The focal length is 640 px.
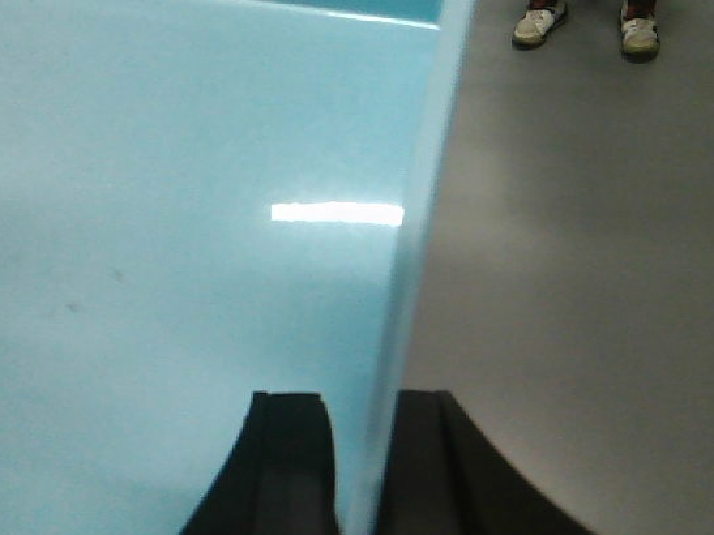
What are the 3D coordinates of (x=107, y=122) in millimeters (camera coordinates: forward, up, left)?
(208, 47, 80)

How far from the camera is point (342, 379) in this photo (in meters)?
0.183

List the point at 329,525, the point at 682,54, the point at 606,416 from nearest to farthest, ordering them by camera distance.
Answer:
1. the point at 329,525
2. the point at 606,416
3. the point at 682,54

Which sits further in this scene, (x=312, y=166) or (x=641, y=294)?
(x=641, y=294)

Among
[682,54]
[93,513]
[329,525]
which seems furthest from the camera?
[682,54]

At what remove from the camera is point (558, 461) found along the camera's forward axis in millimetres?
1314

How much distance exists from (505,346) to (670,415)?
347mm

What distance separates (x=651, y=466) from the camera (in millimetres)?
1277

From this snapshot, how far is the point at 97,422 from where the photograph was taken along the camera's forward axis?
185mm

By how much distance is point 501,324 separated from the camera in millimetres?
1475

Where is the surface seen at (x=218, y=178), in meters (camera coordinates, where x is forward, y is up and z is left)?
(0.198, 0.028, 0.043)

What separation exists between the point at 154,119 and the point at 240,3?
47 millimetres

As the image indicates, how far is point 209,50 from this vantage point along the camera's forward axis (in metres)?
0.207

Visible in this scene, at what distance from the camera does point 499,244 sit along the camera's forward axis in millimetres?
1650

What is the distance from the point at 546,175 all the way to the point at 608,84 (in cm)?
57.5

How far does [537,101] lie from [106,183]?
2067 mm

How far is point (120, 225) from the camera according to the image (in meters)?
0.198

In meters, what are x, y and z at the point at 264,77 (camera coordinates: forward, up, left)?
(0.204, 0.060, 0.029)

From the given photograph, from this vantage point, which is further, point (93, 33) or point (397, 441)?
point (93, 33)

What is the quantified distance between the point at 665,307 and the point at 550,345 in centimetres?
30.7

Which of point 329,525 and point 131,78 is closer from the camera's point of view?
point 329,525

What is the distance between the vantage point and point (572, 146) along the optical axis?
1.883 metres

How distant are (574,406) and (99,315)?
4.281 ft
